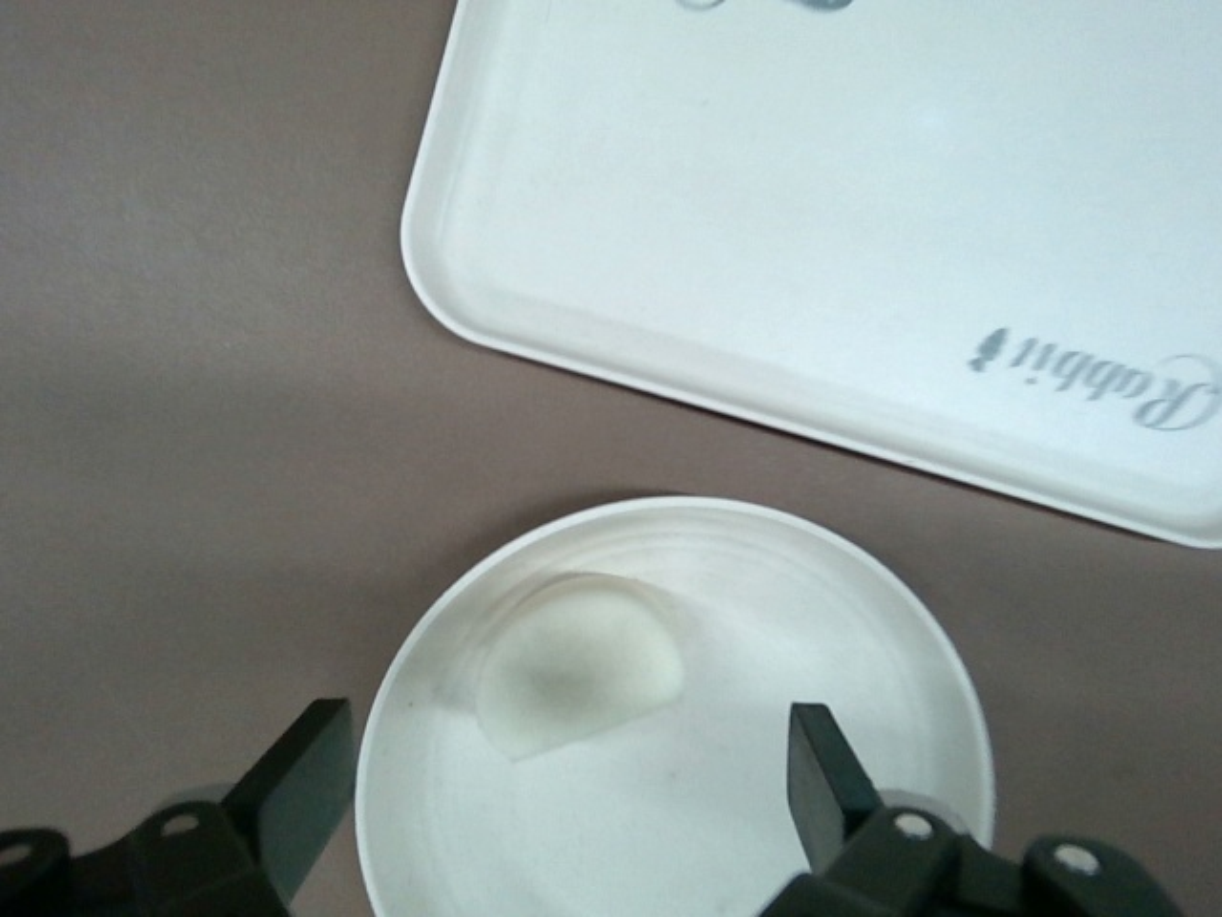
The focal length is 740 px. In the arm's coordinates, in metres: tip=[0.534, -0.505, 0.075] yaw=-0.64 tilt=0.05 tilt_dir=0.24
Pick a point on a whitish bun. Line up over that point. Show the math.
Whitish bun: pixel (573, 669)
Where the gripper would land: (577, 659)
Gap right in the picture: about -0.001 m
Gap up in the picture: about -0.003 m
Picture right, in the arm's axes = (cos(yaw), sin(yaw)) = (cos(-0.64), sin(-0.64)) = (0.802, -0.597)
Picture up, in the arm's axes = (-sin(yaw), cos(yaw)) = (0.597, 0.802)
Move = gap right * picture right + gap up * picture up = -0.001 * (0.802, -0.597) + (-0.003) * (0.597, 0.802) = (-0.003, -0.002) m
Goal = tip + move = (0.534, -0.505) + (-0.003, -0.002) = (0.531, -0.507) m
Length of the move = sqrt((-0.003)^2 + (-0.002)^2) = 0.004 m
Lined up before moving (within 0.02 m)? 0.004 < 0.02, so yes
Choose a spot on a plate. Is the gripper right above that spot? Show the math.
Plate: pixel (764, 803)
Where the gripper would land: (577, 659)
Gap right in the picture: about 0.061 m
Gap up in the picture: about -0.055 m
Picture right, in the arm's axes = (cos(yaw), sin(yaw)) = (cos(-0.64), sin(-0.64)) = (0.802, -0.597)
Picture up, in the arm's axes = (-sin(yaw), cos(yaw)) = (0.597, 0.802)
Move = gap right * picture right + gap up * picture up = 0.061 * (0.802, -0.597) + (-0.055) * (0.597, 0.802) = (0.016, -0.081) m
Goal = tip + move = (0.534, -0.505) + (0.016, -0.081) = (0.550, -0.586) m
Length of the move = sqrt(0.016^2 + (-0.081)^2) = 0.083 m
Lined up (within 0.02 m)? 0.083 >= 0.02, so no
